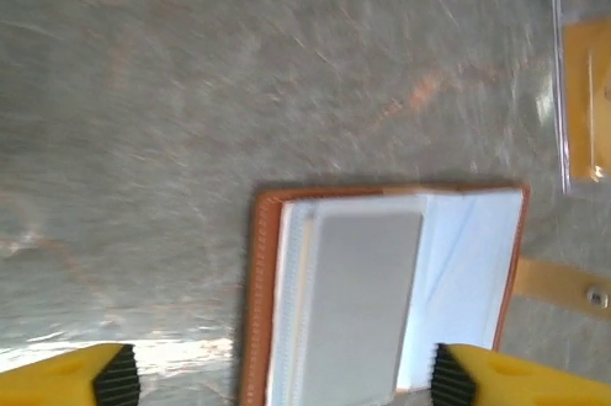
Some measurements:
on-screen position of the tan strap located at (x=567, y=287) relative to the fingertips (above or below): Above.
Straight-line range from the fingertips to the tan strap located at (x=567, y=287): 215 mm.
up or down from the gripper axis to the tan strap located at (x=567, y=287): Down.
